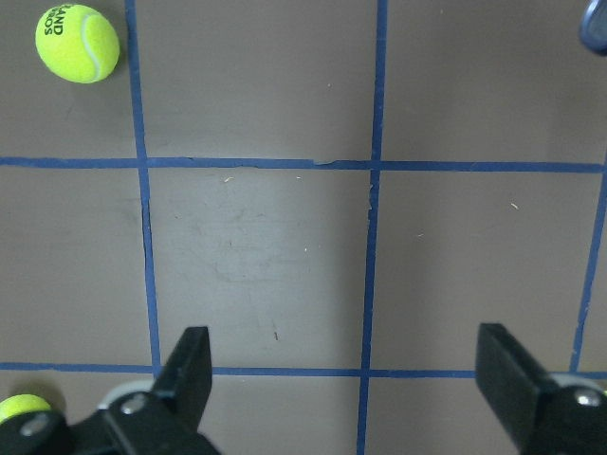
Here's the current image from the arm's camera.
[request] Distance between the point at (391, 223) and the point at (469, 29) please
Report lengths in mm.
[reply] About 200 millimeters.
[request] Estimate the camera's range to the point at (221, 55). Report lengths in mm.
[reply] The point at (221, 55) sits about 425 millimeters away.
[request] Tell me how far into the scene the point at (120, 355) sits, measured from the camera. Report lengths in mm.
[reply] Roughly 501 millimeters from the viewpoint.
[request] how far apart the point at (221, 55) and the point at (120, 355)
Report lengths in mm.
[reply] Somewhere around 345 millimeters.
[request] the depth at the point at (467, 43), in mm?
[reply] Its depth is about 422 millimeters.
